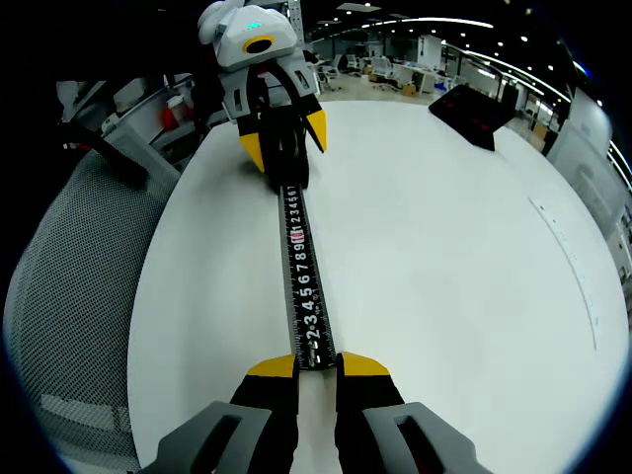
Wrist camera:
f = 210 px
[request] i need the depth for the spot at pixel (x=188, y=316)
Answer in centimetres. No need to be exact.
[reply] 14 cm
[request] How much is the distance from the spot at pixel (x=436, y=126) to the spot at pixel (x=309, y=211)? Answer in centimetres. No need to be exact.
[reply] 39 cm
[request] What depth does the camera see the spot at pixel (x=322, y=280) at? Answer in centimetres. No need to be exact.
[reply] 16 cm
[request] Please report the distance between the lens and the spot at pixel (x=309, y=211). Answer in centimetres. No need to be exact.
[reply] 20 cm
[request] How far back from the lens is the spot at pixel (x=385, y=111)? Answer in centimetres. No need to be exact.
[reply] 39 cm
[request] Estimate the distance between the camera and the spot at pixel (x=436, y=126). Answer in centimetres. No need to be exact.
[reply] 35 cm
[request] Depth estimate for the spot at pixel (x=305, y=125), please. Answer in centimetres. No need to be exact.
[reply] 20 cm
